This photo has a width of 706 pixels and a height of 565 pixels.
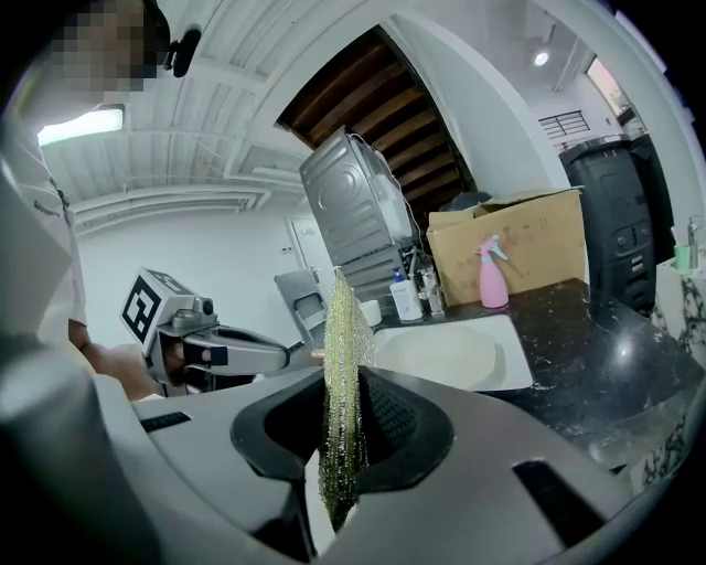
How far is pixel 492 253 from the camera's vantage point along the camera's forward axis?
405 mm

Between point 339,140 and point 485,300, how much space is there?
117.3 centimetres

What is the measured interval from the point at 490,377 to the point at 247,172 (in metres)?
2.57

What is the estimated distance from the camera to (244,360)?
0.12 metres

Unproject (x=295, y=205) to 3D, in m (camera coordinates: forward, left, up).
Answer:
(2.848, 1.028, 1.415)

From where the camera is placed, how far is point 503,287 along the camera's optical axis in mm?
391

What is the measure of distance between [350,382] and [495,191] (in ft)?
6.06

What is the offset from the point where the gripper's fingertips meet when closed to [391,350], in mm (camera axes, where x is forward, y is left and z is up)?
(374, -131, -156)

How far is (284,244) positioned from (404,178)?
200.7 centimetres

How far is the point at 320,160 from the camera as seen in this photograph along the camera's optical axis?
992 millimetres

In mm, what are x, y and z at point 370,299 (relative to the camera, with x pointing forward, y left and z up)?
(1071, -127, -114)

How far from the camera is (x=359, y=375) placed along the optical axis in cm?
8.9

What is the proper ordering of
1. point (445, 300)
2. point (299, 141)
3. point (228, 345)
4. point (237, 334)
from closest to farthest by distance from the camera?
point (228, 345) → point (237, 334) → point (445, 300) → point (299, 141)

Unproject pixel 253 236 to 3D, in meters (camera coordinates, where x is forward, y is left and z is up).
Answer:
(2.166, 1.407, 0.656)

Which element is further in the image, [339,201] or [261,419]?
[339,201]

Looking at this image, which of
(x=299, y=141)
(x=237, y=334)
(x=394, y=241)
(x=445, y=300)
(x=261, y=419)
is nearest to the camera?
(x=261, y=419)

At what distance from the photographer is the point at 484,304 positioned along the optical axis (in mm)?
439

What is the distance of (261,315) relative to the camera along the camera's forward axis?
2.01 meters

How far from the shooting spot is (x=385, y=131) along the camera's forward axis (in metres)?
1.40

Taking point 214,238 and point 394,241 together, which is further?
point 214,238

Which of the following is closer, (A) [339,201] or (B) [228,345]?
(B) [228,345]

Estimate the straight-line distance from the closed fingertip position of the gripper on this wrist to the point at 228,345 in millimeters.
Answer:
99

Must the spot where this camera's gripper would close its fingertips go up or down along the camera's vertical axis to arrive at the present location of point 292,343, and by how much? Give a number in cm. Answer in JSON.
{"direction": "down", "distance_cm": 82.2}

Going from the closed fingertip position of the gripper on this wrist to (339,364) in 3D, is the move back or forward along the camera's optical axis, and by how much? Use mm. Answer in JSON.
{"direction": "back", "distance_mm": 22}

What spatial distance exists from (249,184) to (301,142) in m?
0.87

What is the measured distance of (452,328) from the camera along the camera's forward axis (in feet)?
1.53

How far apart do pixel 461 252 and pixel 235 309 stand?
7.332 ft
